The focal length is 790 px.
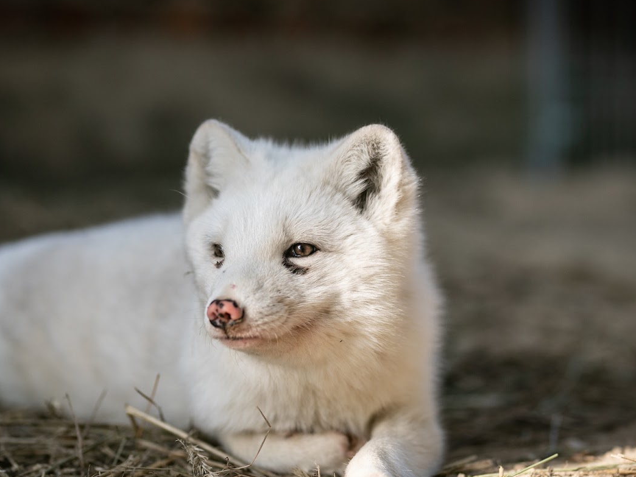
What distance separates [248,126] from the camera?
7578 millimetres

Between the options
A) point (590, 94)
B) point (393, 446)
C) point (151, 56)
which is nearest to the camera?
point (393, 446)

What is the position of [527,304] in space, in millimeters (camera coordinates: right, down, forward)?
(1342, 427, 5064)

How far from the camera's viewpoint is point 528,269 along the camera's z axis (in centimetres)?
584

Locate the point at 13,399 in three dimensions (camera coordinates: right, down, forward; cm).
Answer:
(-131, 70, 332)

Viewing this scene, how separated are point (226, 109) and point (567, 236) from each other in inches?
130

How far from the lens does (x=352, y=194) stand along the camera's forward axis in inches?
102

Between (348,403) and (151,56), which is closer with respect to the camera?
(348,403)

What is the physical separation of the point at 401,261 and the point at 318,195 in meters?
0.34

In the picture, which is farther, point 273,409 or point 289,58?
point 289,58

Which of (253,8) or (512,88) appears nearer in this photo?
(253,8)

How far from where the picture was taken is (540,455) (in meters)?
2.78

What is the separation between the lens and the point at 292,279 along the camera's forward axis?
2347mm

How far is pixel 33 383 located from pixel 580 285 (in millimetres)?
3813

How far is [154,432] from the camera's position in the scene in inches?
112

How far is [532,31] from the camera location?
879 centimetres

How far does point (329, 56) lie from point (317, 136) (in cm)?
85

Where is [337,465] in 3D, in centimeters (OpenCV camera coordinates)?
(6, 73, 249)

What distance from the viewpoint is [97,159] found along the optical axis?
7.10m

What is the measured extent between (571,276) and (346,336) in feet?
12.2

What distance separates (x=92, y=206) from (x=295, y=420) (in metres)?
4.03

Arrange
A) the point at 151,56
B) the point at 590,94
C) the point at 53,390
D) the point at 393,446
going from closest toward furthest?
the point at 393,446 → the point at 53,390 → the point at 151,56 → the point at 590,94

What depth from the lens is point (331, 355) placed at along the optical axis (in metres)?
2.46
